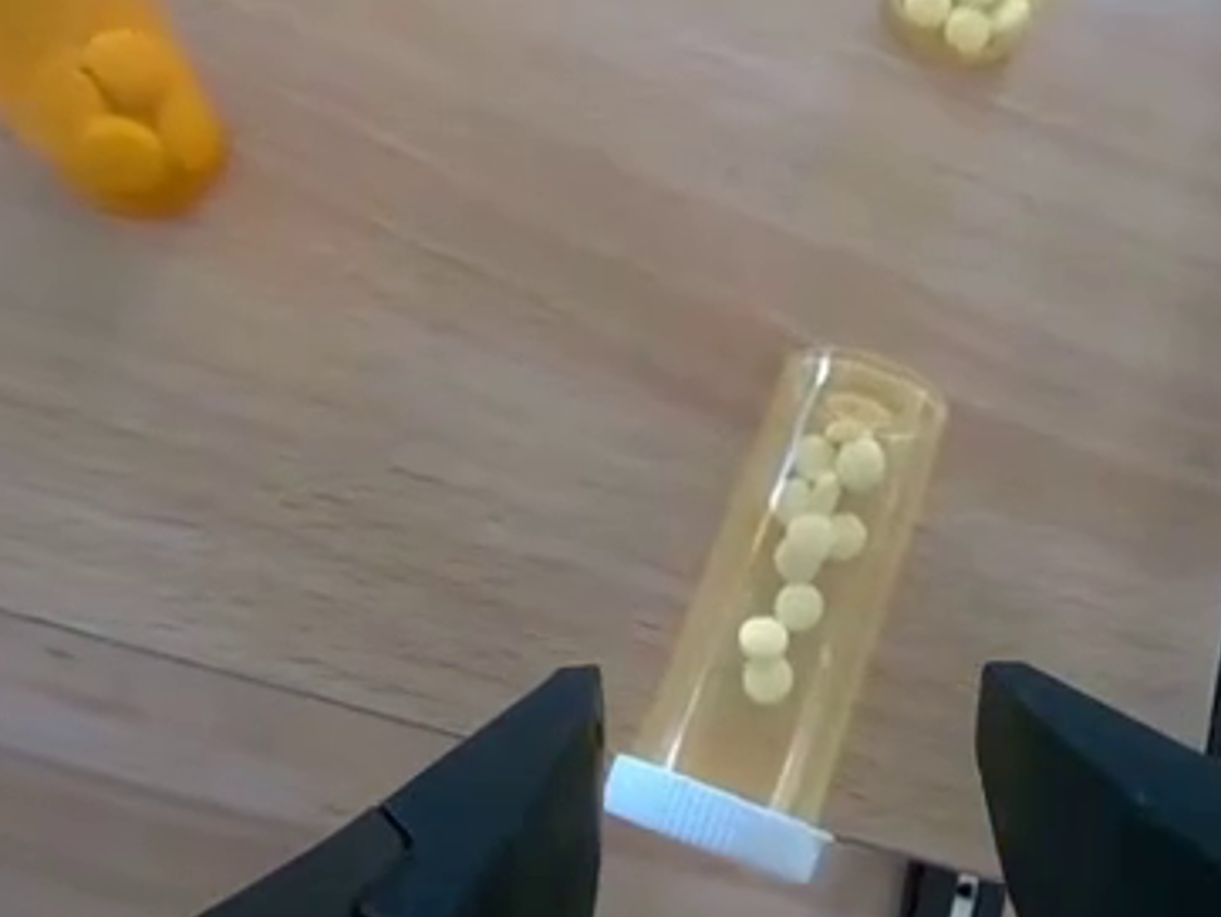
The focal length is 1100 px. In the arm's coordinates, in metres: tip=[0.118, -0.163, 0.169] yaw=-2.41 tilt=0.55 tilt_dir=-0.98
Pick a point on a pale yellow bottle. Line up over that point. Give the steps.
Pale yellow bottle: at (726, 770)
Going straight down, the gripper lands at: (762, 709)
Offset right in the image ≈ -0.005 m
Offset up in the image ≈ -0.008 m
Image right, in the arm's axes = (cos(yaw), sin(yaw)) = (cos(-2.41), sin(-2.41)) = (-0.744, -0.668)
Image up, in the arm's axes = (-sin(yaw), cos(yaw)) = (0.668, -0.744)
Move = offset right × image right + offset up × image up = -0.005 × (-0.744, -0.668) + (-0.008) × (0.668, -0.744) = (-0.002, 0.009) m
New position = tip + move = (0.118, -0.163) + (-0.002, 0.009) = (0.116, -0.154) m
Length of the move = √((-0.002)² + 0.009²) = 0.009 m
Lined up to begin with (within 0.02 m)? 0.009 < 0.02, so yes
